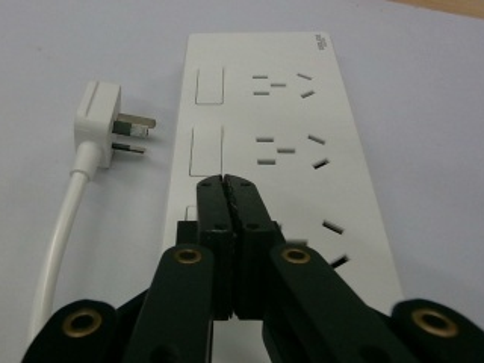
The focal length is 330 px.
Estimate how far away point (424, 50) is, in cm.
21.8
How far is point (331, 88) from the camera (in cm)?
16.7
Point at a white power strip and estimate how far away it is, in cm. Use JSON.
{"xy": [266, 132], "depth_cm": 15.3}
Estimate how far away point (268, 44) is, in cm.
19.1
